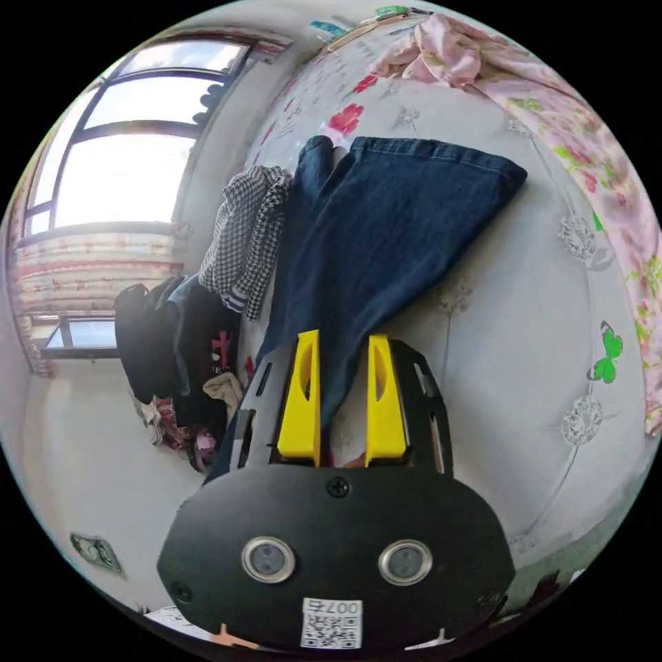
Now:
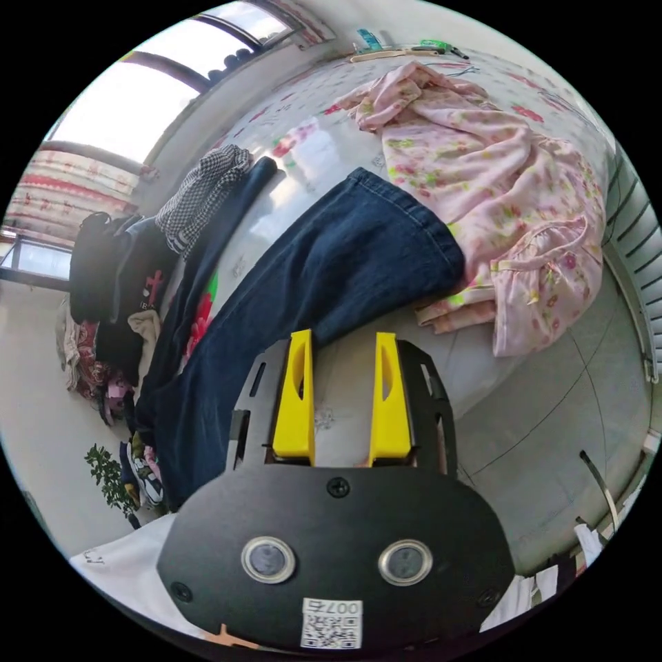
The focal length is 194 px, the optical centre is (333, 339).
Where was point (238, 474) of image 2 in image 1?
on the gripper
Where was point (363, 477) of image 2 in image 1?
on the gripper
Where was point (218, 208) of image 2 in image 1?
[271, 246]
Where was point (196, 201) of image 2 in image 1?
[239, 244]
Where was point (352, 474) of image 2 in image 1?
on the gripper
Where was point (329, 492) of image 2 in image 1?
on the gripper
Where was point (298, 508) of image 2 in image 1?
on the gripper
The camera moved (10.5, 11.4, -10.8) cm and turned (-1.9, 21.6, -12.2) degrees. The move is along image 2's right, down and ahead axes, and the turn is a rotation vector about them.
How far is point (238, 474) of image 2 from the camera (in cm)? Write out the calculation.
Match in image 1: it moves with the camera, so can't triangulate
Estimated depth ≈ 4.7 cm
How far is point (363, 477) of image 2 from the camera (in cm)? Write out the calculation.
Match in image 1: it moves with the camera, so can't triangulate
Estimated depth ≈ 4.7 cm
